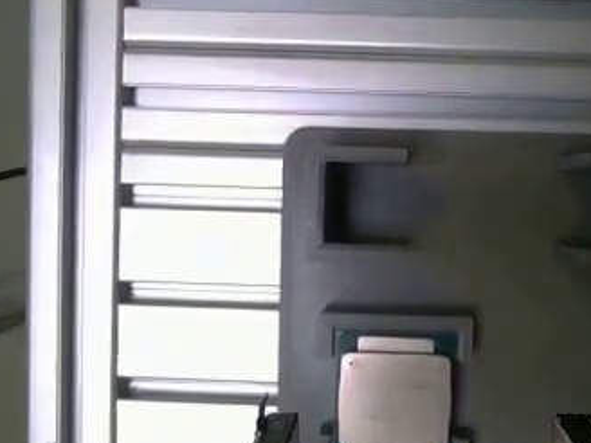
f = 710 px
The photo places the cpu near (x=393, y=400) at a depth of 27 cm.
As the crow flies, the surface at (x=563, y=159) to the cpu near (x=393, y=400) is 11 cm.
The z-distance from the camera to the surface at (x=550, y=67) is 27 cm.
From where the picture was taken, the surface at (x=566, y=233) is about 27 cm away.
The photo places the surface at (x=424, y=107) at a depth of 28 cm.
